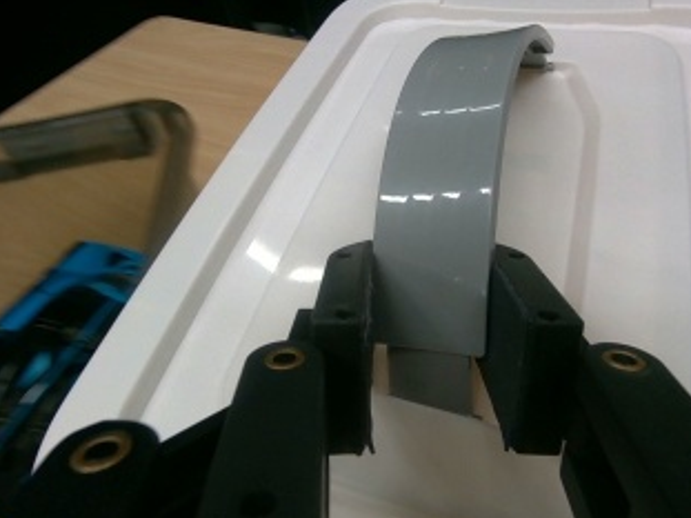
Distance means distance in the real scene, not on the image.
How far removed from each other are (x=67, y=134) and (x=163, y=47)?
37.4 cm

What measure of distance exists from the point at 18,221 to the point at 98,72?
336 mm

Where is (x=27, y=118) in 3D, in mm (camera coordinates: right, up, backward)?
(-334, 148, -531)

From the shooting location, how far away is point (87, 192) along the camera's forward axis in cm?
29.2

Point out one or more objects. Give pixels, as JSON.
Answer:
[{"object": "white box lid", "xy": [687, 183]}, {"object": "grey arched handle", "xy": [445, 183]}]

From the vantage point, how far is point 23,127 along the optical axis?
26.6cm

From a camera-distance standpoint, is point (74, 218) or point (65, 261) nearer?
point (65, 261)

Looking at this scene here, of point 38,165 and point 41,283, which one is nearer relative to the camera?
point 41,283

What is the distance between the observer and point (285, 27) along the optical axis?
4.774 feet

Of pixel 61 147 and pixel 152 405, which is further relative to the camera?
pixel 61 147

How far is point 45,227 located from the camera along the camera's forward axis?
0.312 m

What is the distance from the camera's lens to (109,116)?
0.844 feet

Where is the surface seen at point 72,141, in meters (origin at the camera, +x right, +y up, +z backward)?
(-0.146, 0.063, -0.268)

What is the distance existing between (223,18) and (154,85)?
0.988 metres

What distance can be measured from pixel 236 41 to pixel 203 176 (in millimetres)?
235

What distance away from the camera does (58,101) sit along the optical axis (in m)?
0.543

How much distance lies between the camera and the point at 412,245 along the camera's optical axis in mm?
86

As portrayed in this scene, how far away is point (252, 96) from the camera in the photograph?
48.2 centimetres
